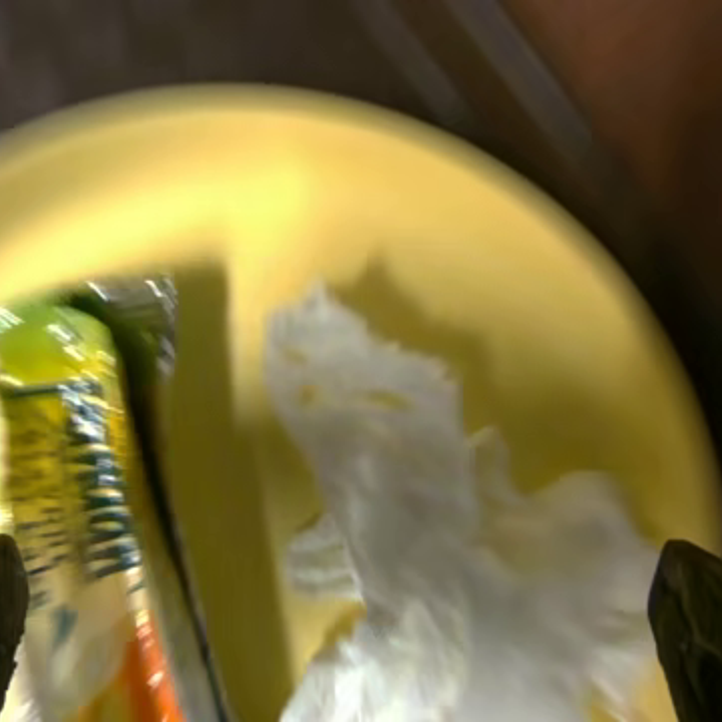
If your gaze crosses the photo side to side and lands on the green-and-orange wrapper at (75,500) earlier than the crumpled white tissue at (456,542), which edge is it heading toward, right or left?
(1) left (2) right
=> 2
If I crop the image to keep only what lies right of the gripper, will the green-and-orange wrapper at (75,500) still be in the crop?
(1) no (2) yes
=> 1
